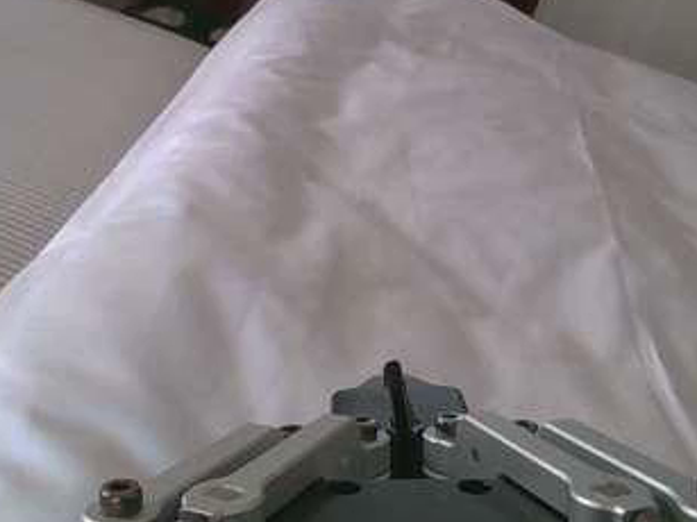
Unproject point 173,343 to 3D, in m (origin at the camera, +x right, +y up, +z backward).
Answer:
(-0.072, -0.034, -0.374)

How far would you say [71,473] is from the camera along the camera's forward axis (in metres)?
0.300

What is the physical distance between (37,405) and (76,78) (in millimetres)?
776

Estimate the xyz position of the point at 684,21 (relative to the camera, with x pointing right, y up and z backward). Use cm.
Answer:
(121.6, 86.7, -318.5)

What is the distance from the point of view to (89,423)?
32.2 centimetres

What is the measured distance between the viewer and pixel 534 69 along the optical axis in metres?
1.029

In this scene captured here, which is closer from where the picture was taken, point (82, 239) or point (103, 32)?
point (82, 239)

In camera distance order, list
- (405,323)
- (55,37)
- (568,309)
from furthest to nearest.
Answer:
(55,37), (568,309), (405,323)

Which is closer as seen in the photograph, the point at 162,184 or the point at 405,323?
the point at 405,323

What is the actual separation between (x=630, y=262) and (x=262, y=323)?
29.3 cm

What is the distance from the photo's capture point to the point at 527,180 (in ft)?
2.198

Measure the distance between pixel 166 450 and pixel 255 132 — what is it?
33.0 centimetres

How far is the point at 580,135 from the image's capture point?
817 mm

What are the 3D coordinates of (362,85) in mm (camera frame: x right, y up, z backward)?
(13, 159, -798)

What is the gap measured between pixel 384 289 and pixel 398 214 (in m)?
0.110

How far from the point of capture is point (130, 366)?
1.164 ft

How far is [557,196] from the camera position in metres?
0.657

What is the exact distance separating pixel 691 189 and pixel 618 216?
0.198 m

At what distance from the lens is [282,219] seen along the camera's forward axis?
513 millimetres

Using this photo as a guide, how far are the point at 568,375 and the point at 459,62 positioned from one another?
1.787 feet

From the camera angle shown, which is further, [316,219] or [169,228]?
[316,219]

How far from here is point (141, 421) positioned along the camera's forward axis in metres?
0.332

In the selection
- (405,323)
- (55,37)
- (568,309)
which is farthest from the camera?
(55,37)
